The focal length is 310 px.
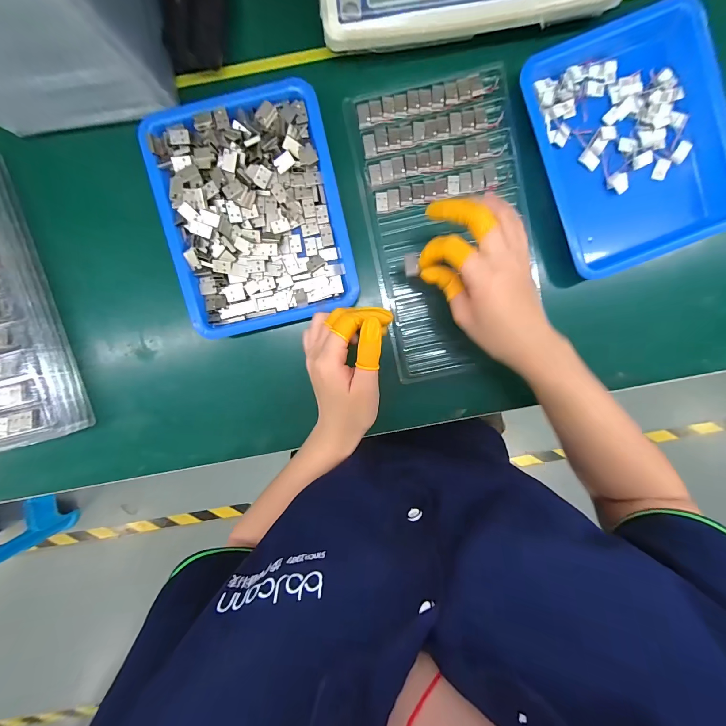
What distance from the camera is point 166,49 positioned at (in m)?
0.283

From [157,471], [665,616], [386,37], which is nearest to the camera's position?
[665,616]

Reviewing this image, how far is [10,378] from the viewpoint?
12.22 inches

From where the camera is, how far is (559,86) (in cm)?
30.0

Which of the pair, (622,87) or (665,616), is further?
(622,87)

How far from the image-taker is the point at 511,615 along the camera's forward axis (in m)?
0.156

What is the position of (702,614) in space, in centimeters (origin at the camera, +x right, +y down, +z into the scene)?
(17.7, 13.1, 15.9)

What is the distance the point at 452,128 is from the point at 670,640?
40.6 cm

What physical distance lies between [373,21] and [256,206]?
18.7cm

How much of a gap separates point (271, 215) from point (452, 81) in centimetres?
22.2

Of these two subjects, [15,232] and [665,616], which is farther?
[15,232]

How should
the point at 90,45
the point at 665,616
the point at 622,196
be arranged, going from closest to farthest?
1. the point at 665,616
2. the point at 90,45
3. the point at 622,196

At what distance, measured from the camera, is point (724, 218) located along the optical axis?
0.991 feet

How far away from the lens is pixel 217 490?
140.7cm

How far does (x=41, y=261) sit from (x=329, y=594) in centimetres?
42.1

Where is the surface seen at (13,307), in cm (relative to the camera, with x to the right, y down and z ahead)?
(-34.4, -5.4, 30.0)

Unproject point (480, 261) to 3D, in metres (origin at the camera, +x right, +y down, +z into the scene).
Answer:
(0.088, -0.075, 0.228)

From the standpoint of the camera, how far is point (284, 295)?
31.7cm

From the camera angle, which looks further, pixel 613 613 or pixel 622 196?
pixel 622 196

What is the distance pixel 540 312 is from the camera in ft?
0.828

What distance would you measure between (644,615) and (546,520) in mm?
58

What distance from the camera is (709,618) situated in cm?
15.7

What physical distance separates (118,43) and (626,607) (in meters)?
0.503
